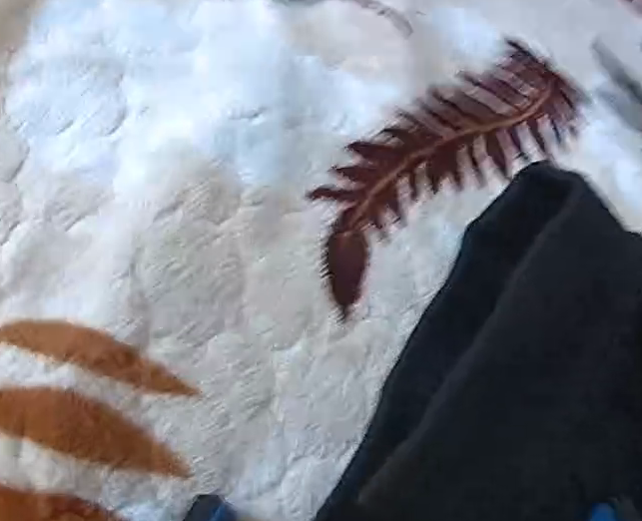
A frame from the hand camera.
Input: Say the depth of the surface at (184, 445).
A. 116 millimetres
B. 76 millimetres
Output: A
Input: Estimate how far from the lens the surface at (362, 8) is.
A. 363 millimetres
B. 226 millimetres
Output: B
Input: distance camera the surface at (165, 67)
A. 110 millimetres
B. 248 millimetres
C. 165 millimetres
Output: C
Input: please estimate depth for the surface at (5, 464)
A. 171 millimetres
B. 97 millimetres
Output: B
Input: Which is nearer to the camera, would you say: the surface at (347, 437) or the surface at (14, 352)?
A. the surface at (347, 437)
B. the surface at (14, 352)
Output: B
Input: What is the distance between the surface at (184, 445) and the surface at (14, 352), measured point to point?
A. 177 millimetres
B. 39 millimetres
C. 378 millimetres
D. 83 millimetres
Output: B
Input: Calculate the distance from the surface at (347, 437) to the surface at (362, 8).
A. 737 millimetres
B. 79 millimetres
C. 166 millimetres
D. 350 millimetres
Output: C
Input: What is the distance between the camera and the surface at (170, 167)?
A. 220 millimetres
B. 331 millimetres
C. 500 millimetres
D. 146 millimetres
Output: D
